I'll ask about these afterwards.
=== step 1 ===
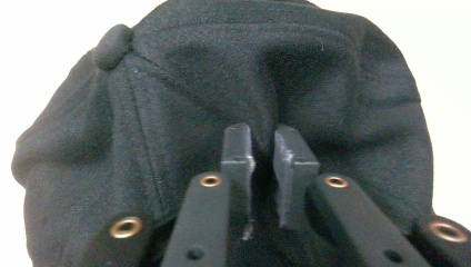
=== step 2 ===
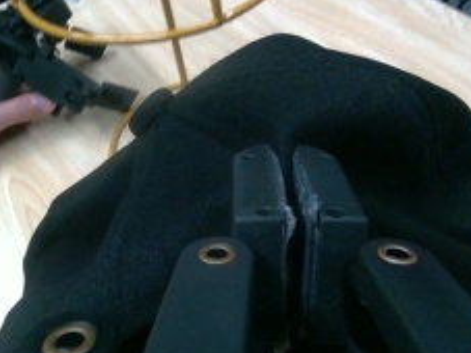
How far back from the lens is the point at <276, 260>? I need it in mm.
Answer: 80
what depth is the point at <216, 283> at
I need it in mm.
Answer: 66
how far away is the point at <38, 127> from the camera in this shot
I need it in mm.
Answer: 436
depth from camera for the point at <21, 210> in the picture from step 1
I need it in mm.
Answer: 175
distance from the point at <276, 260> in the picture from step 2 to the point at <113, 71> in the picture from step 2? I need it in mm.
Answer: 438
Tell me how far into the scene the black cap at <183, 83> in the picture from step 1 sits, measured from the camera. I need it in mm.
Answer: 111
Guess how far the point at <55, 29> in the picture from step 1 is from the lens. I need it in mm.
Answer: 223
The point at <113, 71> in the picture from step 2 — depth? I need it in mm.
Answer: 477
